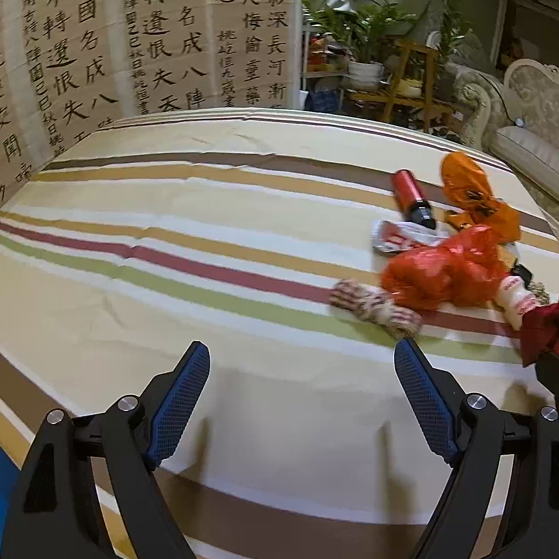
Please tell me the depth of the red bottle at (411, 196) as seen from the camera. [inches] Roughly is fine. about 9 in
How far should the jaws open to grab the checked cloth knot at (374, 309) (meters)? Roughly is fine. about 0.02 m
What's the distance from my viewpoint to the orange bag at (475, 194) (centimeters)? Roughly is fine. about 20 cm
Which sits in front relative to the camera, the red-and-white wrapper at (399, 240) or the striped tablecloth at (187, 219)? the red-and-white wrapper
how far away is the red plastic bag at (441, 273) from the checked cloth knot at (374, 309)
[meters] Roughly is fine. about 0.04 m
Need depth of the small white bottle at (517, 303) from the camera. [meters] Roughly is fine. about 0.14 m
